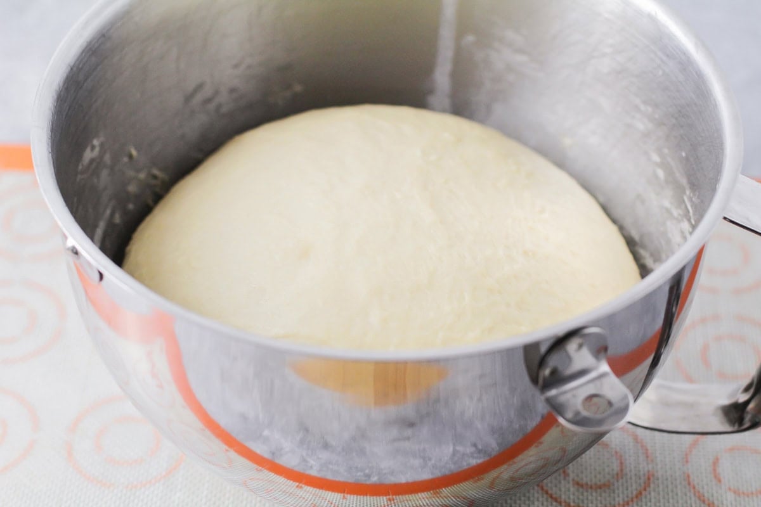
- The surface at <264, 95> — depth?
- About 50.6 cm.
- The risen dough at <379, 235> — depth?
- About 43.2 cm.
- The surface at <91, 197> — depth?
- About 44.7 cm.
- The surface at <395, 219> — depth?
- About 43.8 cm.
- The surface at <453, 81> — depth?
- About 51.1 cm.
